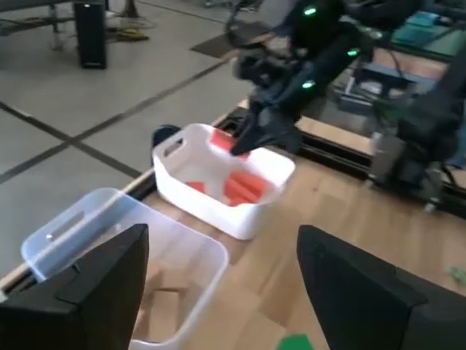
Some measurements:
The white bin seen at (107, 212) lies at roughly 44.9 cm from the camera.
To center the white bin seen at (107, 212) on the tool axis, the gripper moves 13.8 cm to the left and 13.3 cm down.
